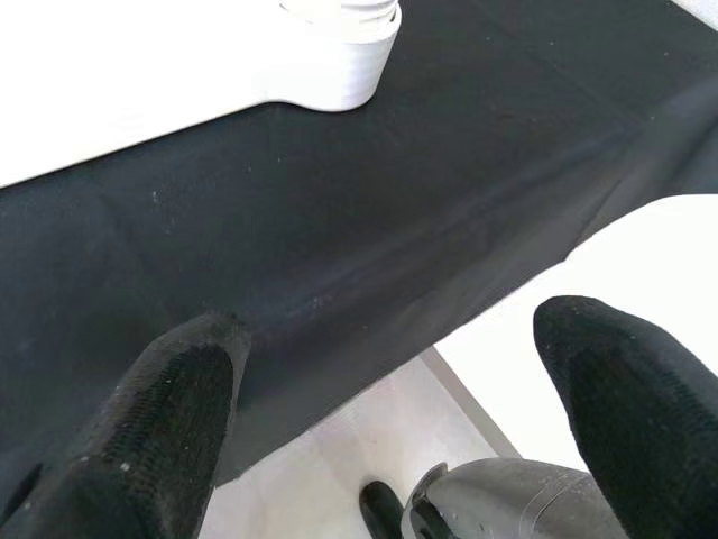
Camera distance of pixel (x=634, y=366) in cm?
7.2 cm
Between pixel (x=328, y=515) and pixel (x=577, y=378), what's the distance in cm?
83.1 cm
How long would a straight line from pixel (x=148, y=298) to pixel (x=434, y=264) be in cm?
11.9 cm
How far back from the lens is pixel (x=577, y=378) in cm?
8.4 cm
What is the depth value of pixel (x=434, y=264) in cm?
20.9 cm
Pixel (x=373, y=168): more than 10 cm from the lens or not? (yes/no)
yes
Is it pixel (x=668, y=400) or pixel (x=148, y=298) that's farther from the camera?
pixel (x=148, y=298)
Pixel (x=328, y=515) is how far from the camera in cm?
79.9 cm
